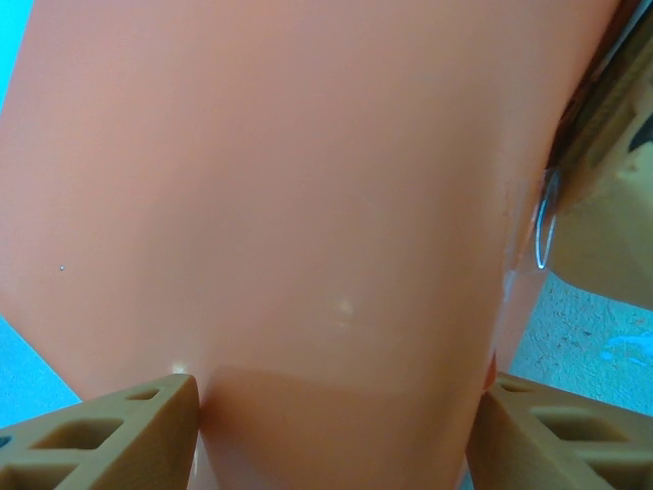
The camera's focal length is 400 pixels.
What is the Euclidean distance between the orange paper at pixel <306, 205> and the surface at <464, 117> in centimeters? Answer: 3.6
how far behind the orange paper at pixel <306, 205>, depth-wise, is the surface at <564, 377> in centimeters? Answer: 2.8
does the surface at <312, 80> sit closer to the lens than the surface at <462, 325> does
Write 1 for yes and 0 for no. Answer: 0
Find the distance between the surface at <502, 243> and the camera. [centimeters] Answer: 7.1
